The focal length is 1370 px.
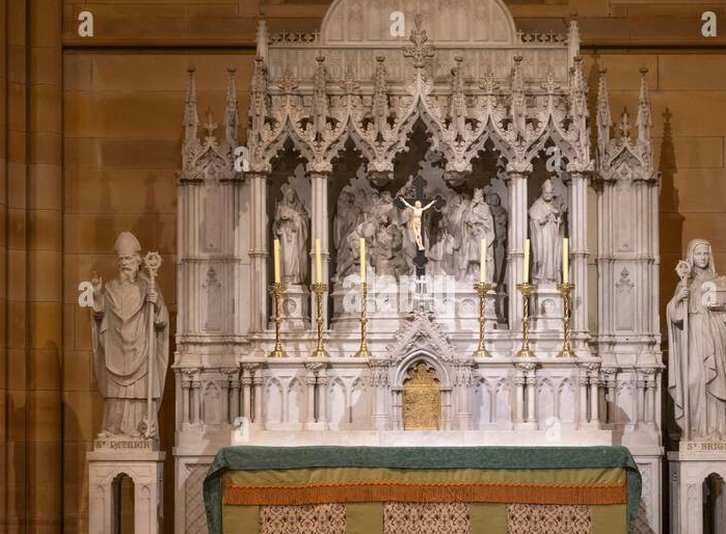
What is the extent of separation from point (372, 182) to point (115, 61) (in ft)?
8.54

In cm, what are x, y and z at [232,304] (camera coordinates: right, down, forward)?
(-104, 30, 1092)

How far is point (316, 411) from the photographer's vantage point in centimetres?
1031

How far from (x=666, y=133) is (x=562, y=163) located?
4.44ft

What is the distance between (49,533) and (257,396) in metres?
2.43

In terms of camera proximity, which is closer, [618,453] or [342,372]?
[618,453]

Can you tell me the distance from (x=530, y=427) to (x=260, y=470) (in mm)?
2230

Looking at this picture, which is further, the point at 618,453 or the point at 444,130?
the point at 444,130

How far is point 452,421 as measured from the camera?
10117mm

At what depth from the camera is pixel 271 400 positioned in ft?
34.1

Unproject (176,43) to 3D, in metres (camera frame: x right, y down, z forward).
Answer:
(-1.59, -1.90, 11.84)

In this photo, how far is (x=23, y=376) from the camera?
11451 millimetres

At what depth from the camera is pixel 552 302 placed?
10809 millimetres

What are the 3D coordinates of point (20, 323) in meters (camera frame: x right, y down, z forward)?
(-2.85, 0.47, 11.45)

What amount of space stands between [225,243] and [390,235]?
4.32 ft

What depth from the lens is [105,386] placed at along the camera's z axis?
10724mm

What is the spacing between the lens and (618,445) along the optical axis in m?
9.86

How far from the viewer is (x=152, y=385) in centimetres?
1074

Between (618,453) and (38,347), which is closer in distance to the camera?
(618,453)

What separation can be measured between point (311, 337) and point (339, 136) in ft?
5.17

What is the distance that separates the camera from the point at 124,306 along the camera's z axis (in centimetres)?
1063
